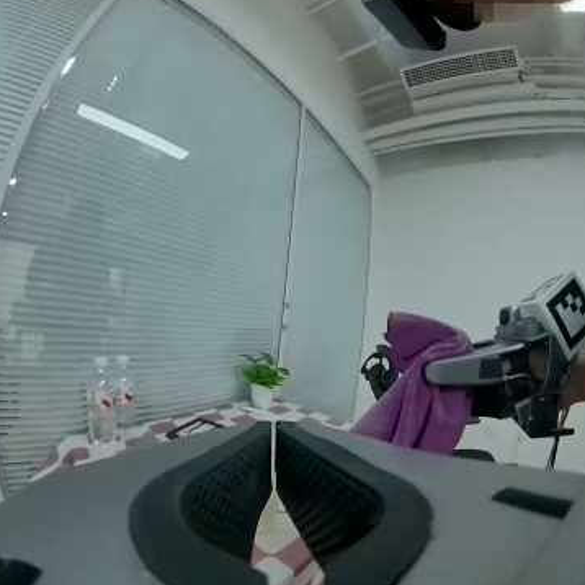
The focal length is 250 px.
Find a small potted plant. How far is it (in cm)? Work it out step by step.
Position in the image: (263, 373)
Edges: (246, 367), (279, 394)
Apparent span = √((279 - 246)² + (394 - 367)²) = 43 px
Physical span ≈ 17.0 cm
Depth = focal length · physical span / apparent span = 250 · 17.0 / 43 = 98.8 cm
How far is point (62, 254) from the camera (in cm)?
52.0
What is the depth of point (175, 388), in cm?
78.4
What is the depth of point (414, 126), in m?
1.634
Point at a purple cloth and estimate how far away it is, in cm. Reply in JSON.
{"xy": [424, 417], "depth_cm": 20.6}
